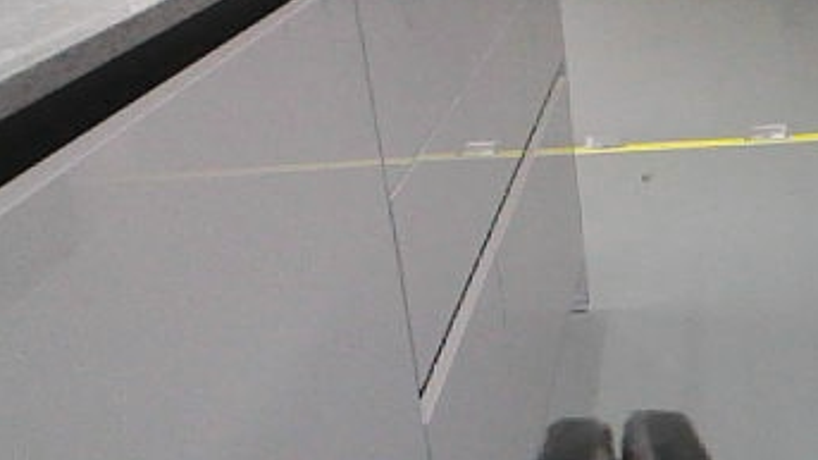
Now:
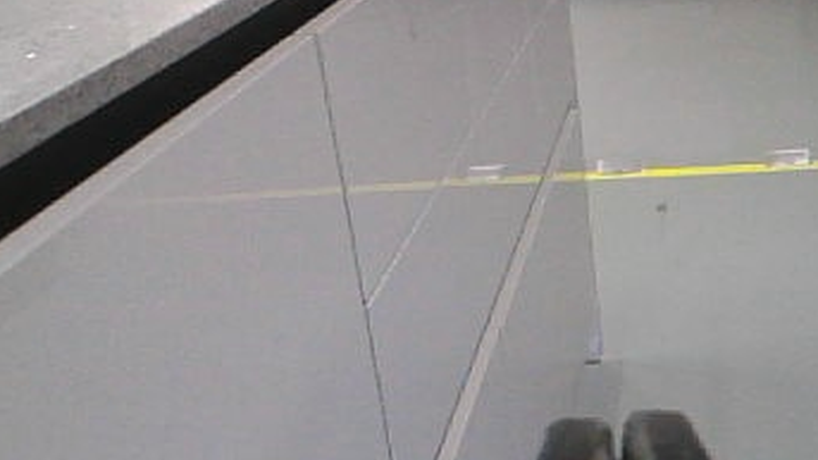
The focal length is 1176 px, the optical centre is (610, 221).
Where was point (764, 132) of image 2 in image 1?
[744, 110]
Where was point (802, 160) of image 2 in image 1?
[779, 135]
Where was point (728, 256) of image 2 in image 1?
[707, 220]
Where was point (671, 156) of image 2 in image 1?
[656, 132]
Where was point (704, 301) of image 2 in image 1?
[684, 259]
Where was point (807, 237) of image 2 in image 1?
[781, 203]
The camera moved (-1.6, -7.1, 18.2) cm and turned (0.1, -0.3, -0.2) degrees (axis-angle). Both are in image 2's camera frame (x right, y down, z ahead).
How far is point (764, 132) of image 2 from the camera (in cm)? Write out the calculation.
Match in image 1: (744, 110)
Lens distortion: small
With the camera's turn undone = (744, 110) rotated by (-0.1, 0.3, 0.2) degrees = (751, 112)
Shift in y = 112 - 132 = -20 px
Pixels from centre = 112 - 221 = -109 px
Depth = (focal length * move down - pixels from centre * move ahead) / shift = (1176 * (-7.1) - (-109) * 18.2) / (-20) = (-8349.6 - (-1983.8)) / (-20) = -6365.8 / (-20) = 318.3 cm
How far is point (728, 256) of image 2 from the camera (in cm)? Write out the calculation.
Match in image 1: (707, 220)
Lens distortion: small
With the camera's turn undone = (707, 220) rotated by (-0.1, 0.3, 0.2) degrees = (713, 222)
Shift in y = 222 - 256 = -34 px
Pixels from centre = 222 - 221 = 1 px
Depth = (focal length * move down - pixels from centre * move ahead) / shift = (1176 * (-7.1) - 1 * 18.2) / (-34) = (-8349.6 - 18.2) / (-34) = -8367.8 / (-34) = 246.1 cm
